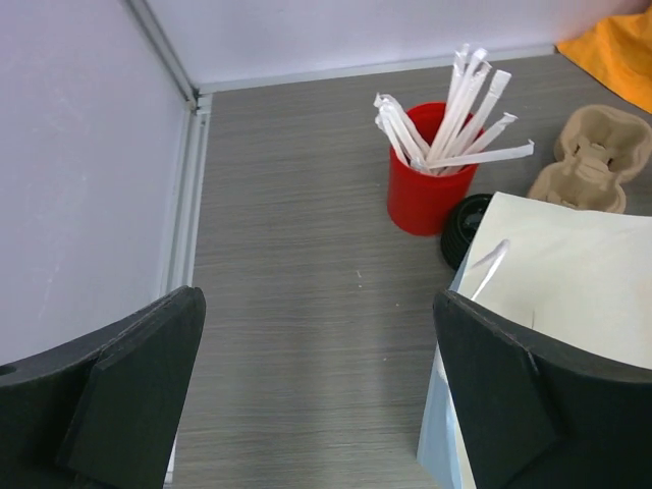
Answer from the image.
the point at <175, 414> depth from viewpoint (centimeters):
12.1
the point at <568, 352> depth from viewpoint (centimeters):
8.5
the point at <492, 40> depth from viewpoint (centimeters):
68.7
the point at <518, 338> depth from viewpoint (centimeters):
9.3
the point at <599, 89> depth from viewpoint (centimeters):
63.2
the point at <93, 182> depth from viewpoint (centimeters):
48.6
